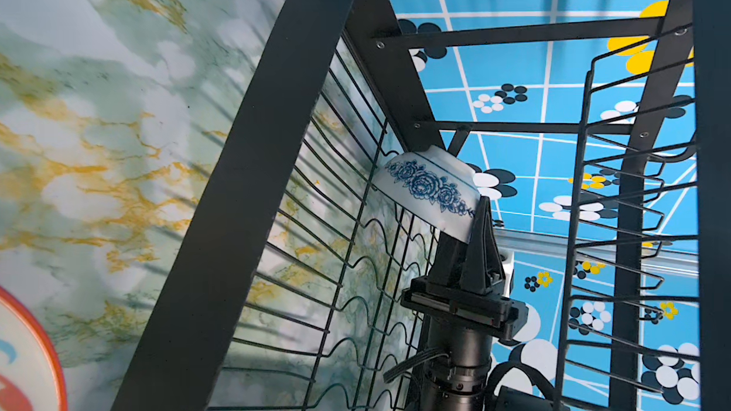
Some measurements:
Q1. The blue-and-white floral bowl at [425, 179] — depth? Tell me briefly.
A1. Roughly 34.1 centimetres from the viewpoint.

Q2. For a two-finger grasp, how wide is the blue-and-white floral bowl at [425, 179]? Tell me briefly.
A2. The blue-and-white floral bowl at [425, 179]: about 8.3 centimetres.

